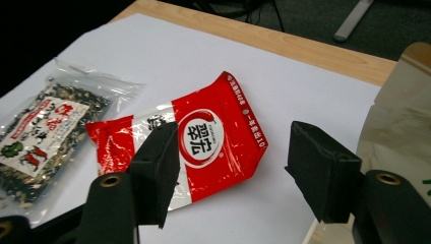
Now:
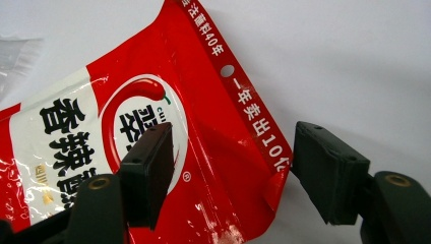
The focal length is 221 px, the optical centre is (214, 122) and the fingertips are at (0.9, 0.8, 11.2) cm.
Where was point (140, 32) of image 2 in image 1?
[202, 89]
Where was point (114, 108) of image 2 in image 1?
[185, 123]
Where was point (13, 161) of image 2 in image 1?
[132, 141]
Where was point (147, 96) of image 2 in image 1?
[204, 119]
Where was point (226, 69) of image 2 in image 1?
[245, 111]
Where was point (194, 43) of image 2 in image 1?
[231, 97]
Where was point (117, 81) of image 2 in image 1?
[188, 110]
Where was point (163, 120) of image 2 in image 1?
[211, 131]
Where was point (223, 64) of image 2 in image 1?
[244, 108]
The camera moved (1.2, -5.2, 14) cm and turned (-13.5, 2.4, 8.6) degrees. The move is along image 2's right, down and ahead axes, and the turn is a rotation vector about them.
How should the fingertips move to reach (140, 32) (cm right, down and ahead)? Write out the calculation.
Same point in image 1: (202, 89)
Lens distortion: small
Without the rotation = (202, 89) rotated by (13.5, -2.4, -8.6) degrees = (182, 36)
Disparity in x = 182 − 140 = 42 px
Pixels from centre = 182 − 214 = -32 px
Depth = (focal length × move right − pixels from centre × move ahead) / disparity = (221 × 1.2 − (-32) × 14) / 42 = (265.2 − (-448)) / 42 = 713.2 / 42 = 17.0 cm
Right of the camera = (x − centre x) × depth / focal length = (140 − 214) × 17.0 / 221 = -5.7 cm
Down from the camera = (y − centre y) × depth / focal length = (32 − 122) × 17.0 / 221 = -6.9 cm
Offset = (right, down, depth) − fingertips = (-5.7, -6.9, 17.0) − (0.9, 0.8, 11.2) = (-6.6, -7.7, 5.8) cm
Between the fingers? no
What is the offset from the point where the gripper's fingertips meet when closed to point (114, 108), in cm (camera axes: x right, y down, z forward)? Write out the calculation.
Same point in image 1: (185, 123)
Lens distortion: small
Without the rotation = (185, 123) rotated by (13.5, -2.4, -8.6) degrees = (171, 75)
Disparity in x = 171 − 114 = 57 px
Pixels from centre = 171 − 214 = -43 px
Depth = (focal length × move right − pixels from centre × move ahead) / disparity = (221 × 1.2 − (-43) × 14) / 57 = (265.2 − (-602)) / 57 = 867.2 / 57 = 15.2 cm
Right of the camera = (x − centre x) × depth / focal length = (114 − 214) × 15.2 / 221 = -6.9 cm
Down from the camera = (y − centre y) × depth / focal length = (108 − 122) × 15.2 / 221 = -1.0 cm
Offset = (right, down, depth) − fingertips = (-6.9, -1.0, 15.2) − (0.9, 0.8, 11.2) = (-7.8, -1.8, 4.0) cm
Between the fingers? no
